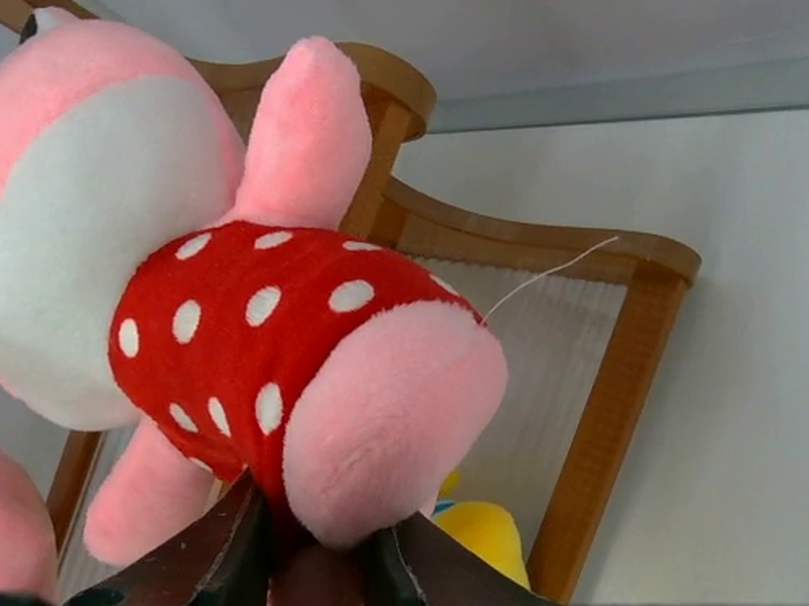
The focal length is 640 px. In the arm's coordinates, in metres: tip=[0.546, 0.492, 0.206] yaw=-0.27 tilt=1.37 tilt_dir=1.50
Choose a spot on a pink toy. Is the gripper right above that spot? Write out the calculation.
Pink toy: at (245, 317)
Going straight down, the gripper lands at: (317, 474)
Offset right in the picture ≈ 0.023 m, ignoring height (the point only appears left of the landing spot because of the viewpoint)
Offset up in the picture ≈ 0.015 m
Picture right, in the arm's axes = (cos(yaw), sin(yaw)) = (cos(-0.27), sin(-0.27)) = (0.964, -0.267)
Picture up, in the arm's axes = (-sin(yaw), cos(yaw)) = (0.267, 0.964)
Move = offset right × picture right + offset up × picture up = 0.023 × (0.964, -0.267) + 0.015 × (0.267, 0.964) = (0.026, 0.008) m
Goal = tip + move = (0.546, 0.492) + (0.026, 0.008) = (0.572, 0.500) m
Length of the move = √(0.026² + 0.008²) = 0.027 m
Lined up (within 0.02 m)? 0.027 ≥ 0.02, so no
